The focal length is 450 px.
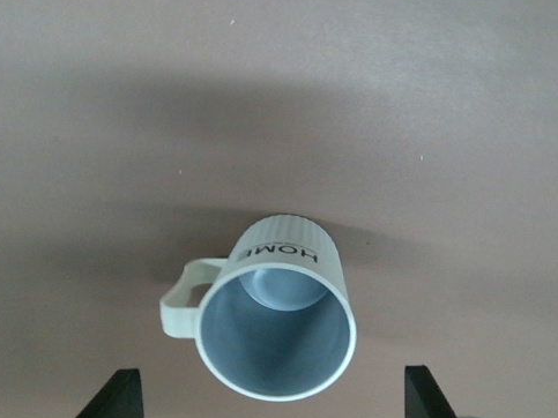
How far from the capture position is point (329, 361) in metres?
0.249

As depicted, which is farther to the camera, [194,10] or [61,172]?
[61,172]

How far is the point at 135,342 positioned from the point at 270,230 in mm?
156

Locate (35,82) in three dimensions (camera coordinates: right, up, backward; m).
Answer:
(-0.161, 0.084, -0.303)

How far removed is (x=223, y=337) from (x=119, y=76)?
0.180 m

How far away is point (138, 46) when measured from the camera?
291mm

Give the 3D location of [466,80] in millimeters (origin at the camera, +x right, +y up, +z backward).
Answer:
(120, 82, -278)

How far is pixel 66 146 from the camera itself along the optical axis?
1.026 ft

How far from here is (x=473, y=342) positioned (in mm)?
328

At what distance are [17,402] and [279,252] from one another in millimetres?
287

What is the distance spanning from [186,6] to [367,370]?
0.288 m

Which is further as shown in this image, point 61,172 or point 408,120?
point 61,172

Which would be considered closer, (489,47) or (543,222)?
(489,47)

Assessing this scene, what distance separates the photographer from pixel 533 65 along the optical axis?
27.2 cm

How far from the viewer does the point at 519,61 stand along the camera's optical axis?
0.894 ft

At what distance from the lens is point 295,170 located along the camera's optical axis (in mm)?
304

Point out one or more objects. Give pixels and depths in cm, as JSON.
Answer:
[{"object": "cup", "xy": [275, 319], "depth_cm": 32.0}]

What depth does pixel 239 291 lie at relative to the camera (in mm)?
319
